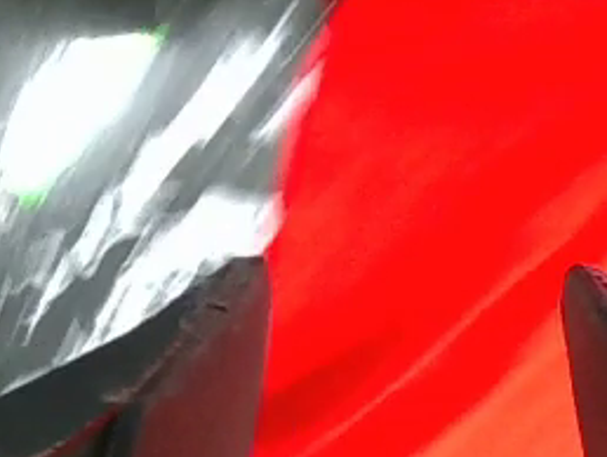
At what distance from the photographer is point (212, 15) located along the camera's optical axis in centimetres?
19.3

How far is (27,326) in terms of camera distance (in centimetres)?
22.6

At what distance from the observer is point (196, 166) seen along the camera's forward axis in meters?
0.211

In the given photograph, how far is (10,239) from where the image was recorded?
0.696 feet

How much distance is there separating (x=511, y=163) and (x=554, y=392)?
8.9 centimetres

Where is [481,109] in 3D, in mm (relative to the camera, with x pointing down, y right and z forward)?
(-29, 43, 216)

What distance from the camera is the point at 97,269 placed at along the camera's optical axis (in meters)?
0.221

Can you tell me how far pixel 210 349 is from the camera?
0.111m

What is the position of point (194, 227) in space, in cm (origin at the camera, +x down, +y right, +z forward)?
(-0.1, -2.5, 22.0)

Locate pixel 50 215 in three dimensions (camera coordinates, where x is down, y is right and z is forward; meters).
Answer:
(-0.003, -0.055, 0.211)

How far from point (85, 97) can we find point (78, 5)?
0.020 m

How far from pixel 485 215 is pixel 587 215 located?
31 millimetres

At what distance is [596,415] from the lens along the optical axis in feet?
0.401

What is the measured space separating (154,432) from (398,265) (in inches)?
5.99

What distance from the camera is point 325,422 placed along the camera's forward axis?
0.865ft

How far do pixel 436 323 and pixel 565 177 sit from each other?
54 millimetres

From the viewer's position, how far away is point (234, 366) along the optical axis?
0.126 meters

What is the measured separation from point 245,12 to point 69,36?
36mm
